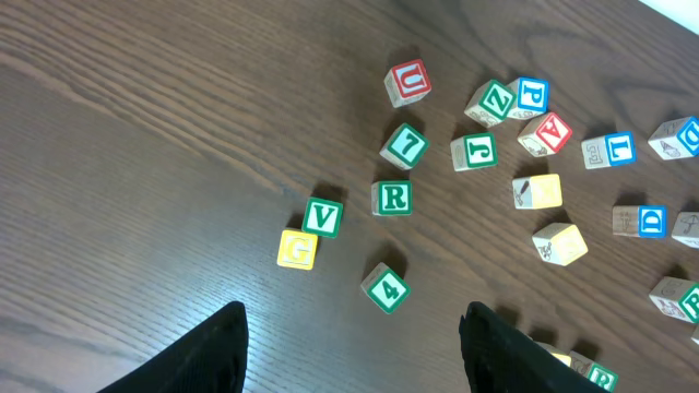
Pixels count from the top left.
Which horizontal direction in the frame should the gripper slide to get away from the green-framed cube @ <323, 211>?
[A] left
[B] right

B

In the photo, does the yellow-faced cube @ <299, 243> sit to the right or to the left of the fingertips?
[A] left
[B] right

A

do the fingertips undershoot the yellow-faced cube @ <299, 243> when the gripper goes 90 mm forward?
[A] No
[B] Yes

B

